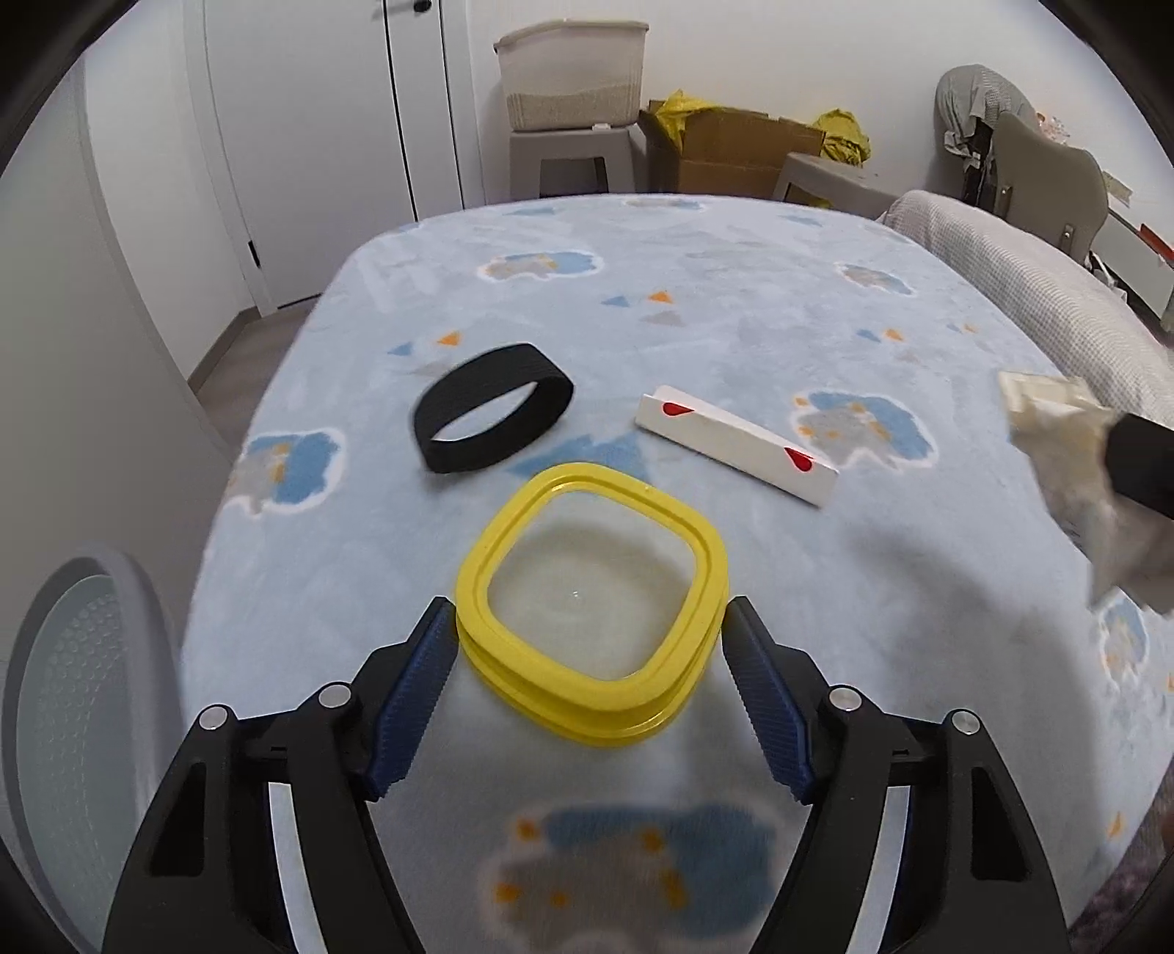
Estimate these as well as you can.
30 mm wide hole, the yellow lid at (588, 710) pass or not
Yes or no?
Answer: No.
